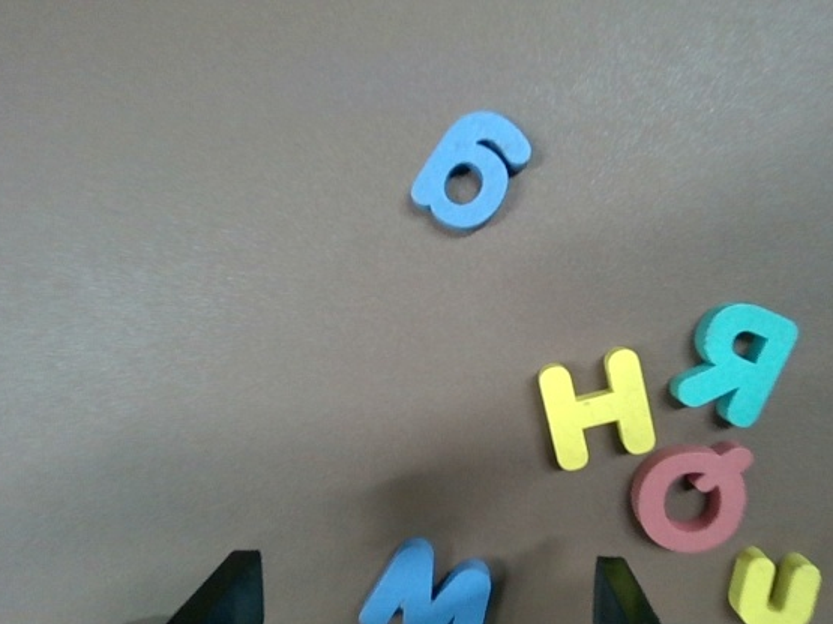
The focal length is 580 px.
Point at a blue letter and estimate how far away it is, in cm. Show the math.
Pixel: (405, 585)
Edge pixels: (380, 579), (484, 616)
Span in the image = √((484 - 380)² + (616 - 579)²) = 110 px
True span ≈ 3.4 cm
Distance from the camera = focal length × true span / span in the image = 580 × 3.4 / 110 = 17.9 cm
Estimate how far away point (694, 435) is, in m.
0.179
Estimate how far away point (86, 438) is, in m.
0.179
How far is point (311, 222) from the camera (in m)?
0.171
